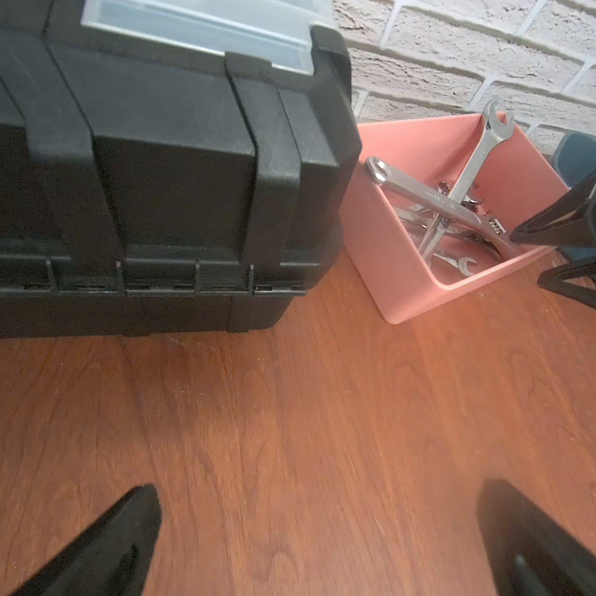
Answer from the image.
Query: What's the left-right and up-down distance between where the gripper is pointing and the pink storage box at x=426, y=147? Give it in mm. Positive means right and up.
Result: (109, 55)
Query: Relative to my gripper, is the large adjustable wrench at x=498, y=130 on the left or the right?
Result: right
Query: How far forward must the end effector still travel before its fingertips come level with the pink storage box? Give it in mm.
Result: 328
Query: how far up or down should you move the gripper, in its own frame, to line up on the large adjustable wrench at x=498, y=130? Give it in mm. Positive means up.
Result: 69
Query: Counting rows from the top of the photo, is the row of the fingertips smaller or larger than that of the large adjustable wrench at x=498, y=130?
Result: larger
